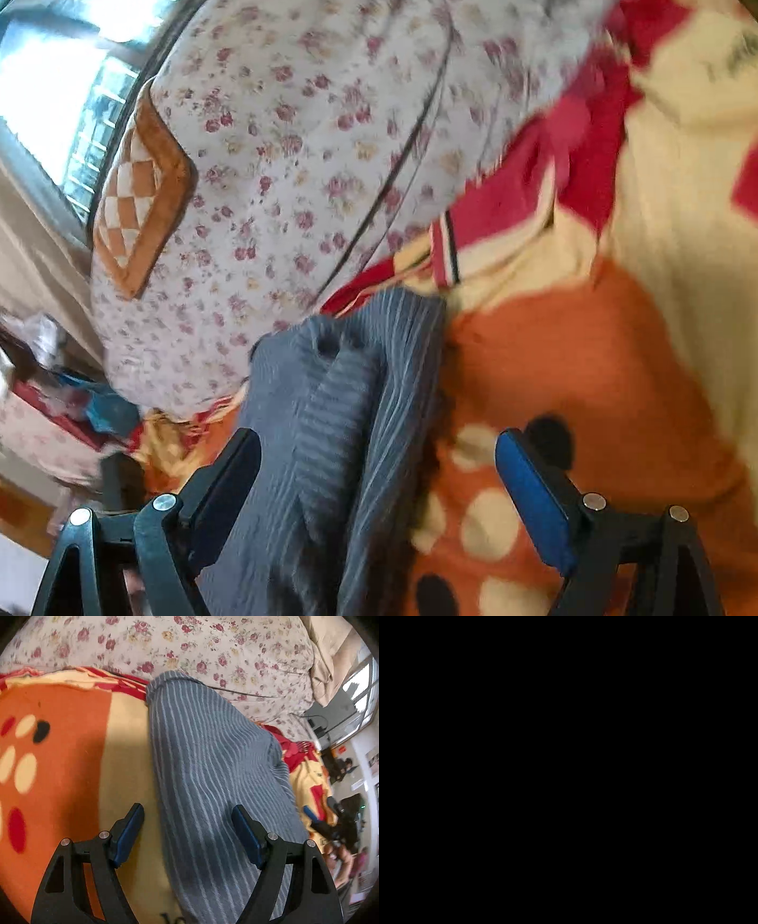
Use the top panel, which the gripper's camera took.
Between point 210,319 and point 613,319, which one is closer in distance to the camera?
point 613,319

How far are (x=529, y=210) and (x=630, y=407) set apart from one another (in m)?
0.167

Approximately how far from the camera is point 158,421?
73.5 cm

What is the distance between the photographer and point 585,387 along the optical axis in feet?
0.455

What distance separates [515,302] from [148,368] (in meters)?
0.908

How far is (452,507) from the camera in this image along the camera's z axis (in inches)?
5.67

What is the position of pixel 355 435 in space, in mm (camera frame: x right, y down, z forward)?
(-13, 72, 179)

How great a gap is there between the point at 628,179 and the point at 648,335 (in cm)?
8.7

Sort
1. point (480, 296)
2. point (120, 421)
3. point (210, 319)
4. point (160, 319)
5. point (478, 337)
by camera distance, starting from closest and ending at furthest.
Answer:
point (478, 337) < point (480, 296) < point (210, 319) < point (160, 319) < point (120, 421)

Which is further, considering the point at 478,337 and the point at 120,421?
the point at 120,421

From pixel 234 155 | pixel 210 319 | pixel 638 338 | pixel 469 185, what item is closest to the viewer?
pixel 638 338

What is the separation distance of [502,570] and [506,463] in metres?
0.066

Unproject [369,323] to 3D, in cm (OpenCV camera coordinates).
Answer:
(-0.6, 1.1, 22.8)

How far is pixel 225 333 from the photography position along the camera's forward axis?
1.799 feet

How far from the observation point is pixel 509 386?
0.563 feet

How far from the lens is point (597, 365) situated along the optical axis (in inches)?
5.53

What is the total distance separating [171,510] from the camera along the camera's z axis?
0.194 feet

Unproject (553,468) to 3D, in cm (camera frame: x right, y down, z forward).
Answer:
(5.1, 4.5, 7.8)

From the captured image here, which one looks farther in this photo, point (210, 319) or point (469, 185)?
point (210, 319)

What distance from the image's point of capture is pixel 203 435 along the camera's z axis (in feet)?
1.930

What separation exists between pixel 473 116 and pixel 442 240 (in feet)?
0.515

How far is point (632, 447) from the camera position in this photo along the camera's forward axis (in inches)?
4.00

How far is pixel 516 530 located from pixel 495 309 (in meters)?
0.141
